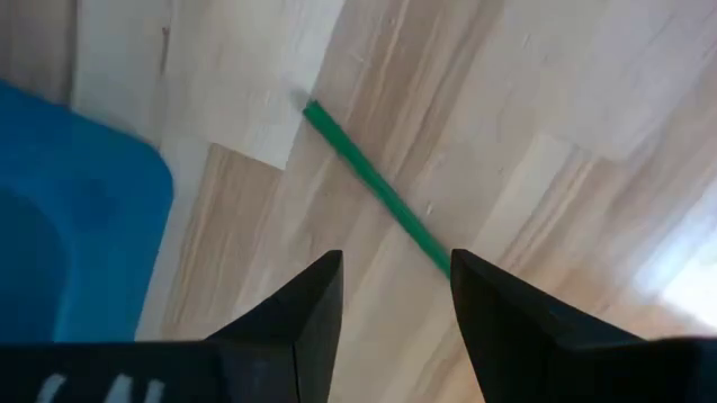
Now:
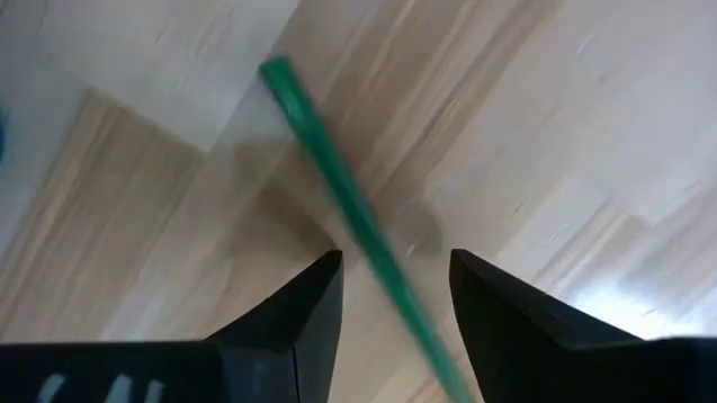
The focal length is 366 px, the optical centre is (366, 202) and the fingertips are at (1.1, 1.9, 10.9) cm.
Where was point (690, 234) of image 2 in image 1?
[660, 162]
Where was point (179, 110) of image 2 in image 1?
[262, 146]
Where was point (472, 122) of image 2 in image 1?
[454, 111]
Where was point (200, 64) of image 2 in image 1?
[271, 112]
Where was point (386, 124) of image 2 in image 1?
[393, 127]
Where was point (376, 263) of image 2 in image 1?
[404, 226]
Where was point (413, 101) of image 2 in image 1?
[409, 107]
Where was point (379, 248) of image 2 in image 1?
[404, 215]
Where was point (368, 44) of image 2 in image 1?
[370, 78]
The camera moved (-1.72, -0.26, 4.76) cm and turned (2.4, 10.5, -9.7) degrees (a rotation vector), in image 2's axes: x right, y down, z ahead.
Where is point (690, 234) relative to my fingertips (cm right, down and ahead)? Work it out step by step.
Match in image 1: (660, 162)
Lens distortion: small
Without the rotation = (660, 162) rotated by (-2.4, -10.5, 9.7) degrees = (564, 220)
Disparity in x = 564 - 690 = -126 px
Pixels from centre = 564 - 366 = 198 px
Depth = (focal length × move right - pixels from centre × move ahead) / disparity = (366 × (-1.72) - 198 × 4.76) / (-126) = (-629.52 - 942.48) / (-126) = -1572 / (-126) = 12.5 cm
Right of the camera = (x - centre x) × depth / focal length = (690 - 366) × 12.5 / 366 = 11.1 cm
Down from the camera = (y - centre y) × depth / focal length = (234 - 202) × 12.5 / 366 = 1.1 cm
Offset = (right, down, depth) - fingertips = (11.1, 1.1, 12.5) - (1.1, 1.9, 10.9) = (10.0, -0.8, 1.6) cm
Would the fingertips close on that exact spot? no
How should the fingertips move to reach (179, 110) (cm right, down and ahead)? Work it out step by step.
Match in image 1: (262, 146)
Lens distortion: small
Without the rotation = (262, 146) rotated by (-2.4, -10.5, 9.7) degrees = (197, 135)
Disparity in y = 135 - 110 = 25 px
Pixels from centre = 135 - 202 = -67 px
Depth = (focal length × move down - pixels from centre × move ahead) / disparity = (366 × (-0.26) - (-67) × 4.76) / 25 = (-95.16 - (-318.92)) / 25 = 223.76 / 25 = 9.0 cm
Right of the camera = (x - centre x) × depth / focal length = (179 - 366) × 9.0 / 366 = -4.6 cm
Down from the camera = (y - centre y) × depth / focal length = (110 - 202) × 9.0 / 366 = -2.3 cm
Offset = (right, down, depth) - fingertips = (-4.6, -2.3, 9.0) - (1.1, 1.9, 10.9) = (-5.7, -4.2, -1.9) cm
Would the fingertips close on that exact spot? no
